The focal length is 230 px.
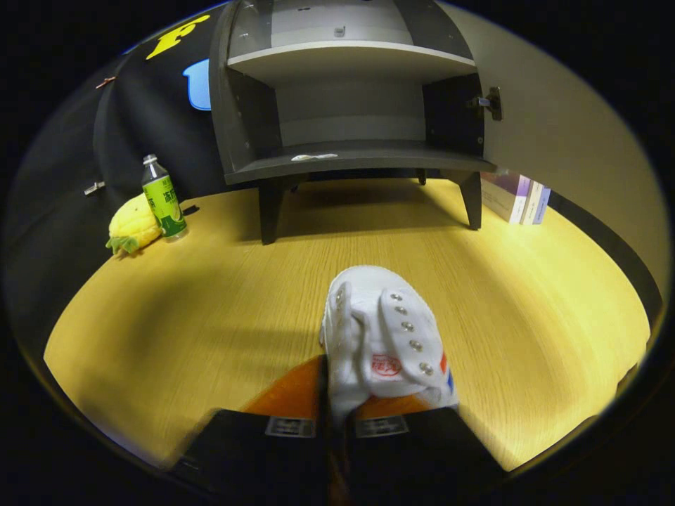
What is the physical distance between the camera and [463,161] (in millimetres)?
176

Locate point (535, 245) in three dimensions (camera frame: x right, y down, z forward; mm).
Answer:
(253, -15, 214)

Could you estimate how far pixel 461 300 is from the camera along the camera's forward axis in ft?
0.507

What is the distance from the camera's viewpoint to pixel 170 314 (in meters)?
0.147

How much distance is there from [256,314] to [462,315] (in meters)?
0.147

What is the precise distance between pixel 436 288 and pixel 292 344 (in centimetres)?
11.7

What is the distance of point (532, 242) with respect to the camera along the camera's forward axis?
0.220 metres

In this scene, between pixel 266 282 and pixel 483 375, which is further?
pixel 266 282

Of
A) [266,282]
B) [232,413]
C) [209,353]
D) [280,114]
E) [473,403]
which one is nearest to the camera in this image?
[232,413]

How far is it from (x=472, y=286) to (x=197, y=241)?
29.6 centimetres

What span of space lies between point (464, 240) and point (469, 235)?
0.018 meters

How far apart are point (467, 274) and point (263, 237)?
0.656ft

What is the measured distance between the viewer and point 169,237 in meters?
0.242

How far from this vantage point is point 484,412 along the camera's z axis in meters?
0.077

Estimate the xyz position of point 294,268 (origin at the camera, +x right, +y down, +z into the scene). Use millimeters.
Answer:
(-37, 15, 195)

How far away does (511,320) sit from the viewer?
0.428ft

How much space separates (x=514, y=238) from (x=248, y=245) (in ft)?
1.040

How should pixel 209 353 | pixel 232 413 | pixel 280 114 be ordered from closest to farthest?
pixel 232 413 → pixel 209 353 → pixel 280 114

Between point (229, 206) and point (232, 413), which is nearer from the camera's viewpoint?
point (232, 413)

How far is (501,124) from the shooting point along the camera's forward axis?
148 millimetres

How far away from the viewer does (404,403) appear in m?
0.078

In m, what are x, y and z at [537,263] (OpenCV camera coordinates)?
(0.222, 0.011, 0.184)
